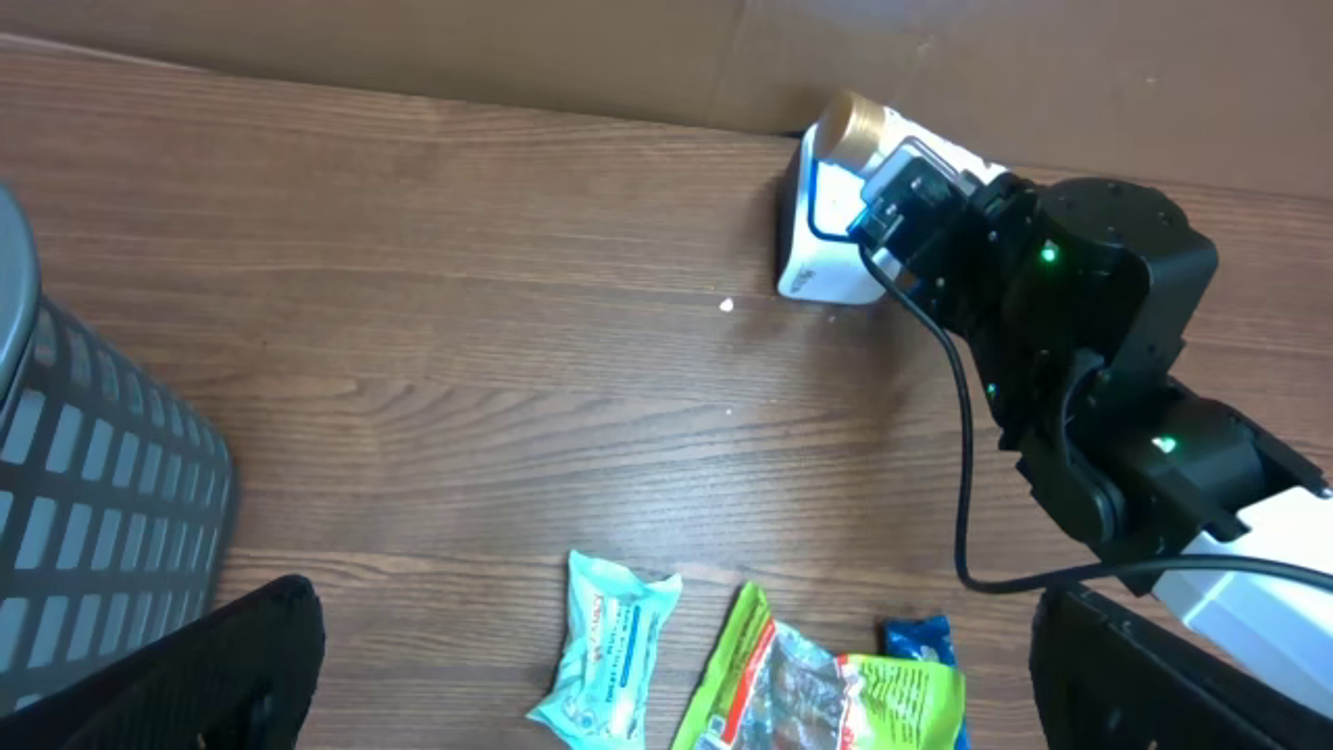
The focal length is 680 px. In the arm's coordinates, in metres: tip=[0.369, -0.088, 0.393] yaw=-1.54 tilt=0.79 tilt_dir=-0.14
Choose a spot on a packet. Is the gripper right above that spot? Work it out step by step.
Packet: at (594, 707)
Where the gripper would land: (570, 602)
Gap right in the picture ≈ 0.018 m
Gap up in the picture ≈ -0.063 m
Picture right, in the arm's axes = (cos(yaw), sin(yaw)) = (cos(-1.54), sin(-1.54)) = (0.031, -1.000)
Picture up, in the arm's axes = (-sin(yaw), cos(yaw)) = (1.000, 0.031)
Move = gap right × picture right + gap up × picture up = 0.018 × (0.031, -1.000) + (-0.063) × (1.000, 0.031) = (-0.062, -0.020) m
Goal = tip + move = (0.369, -0.088) + (-0.062, -0.020) = (0.307, -0.108) m
Length of the move = √((-0.062)² + (-0.020)²) = 0.065 m
Lined up (within 0.02 m)? 0.065 ≥ 0.02, so no
